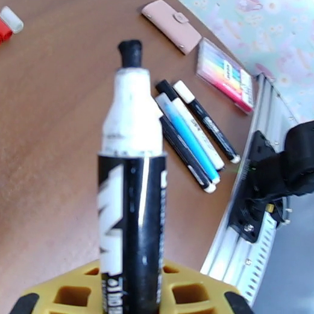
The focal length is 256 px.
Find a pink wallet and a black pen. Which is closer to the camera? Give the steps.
Pink wallet: pixel (172, 24), depth ≈ 39.1 cm
Black pen: pixel (132, 188), depth ≈ 4.8 cm
Depths: 4.8 < 39.1
Closer to the camera: black pen
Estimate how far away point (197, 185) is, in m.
0.306
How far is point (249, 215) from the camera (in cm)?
32.2
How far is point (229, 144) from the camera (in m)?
0.351
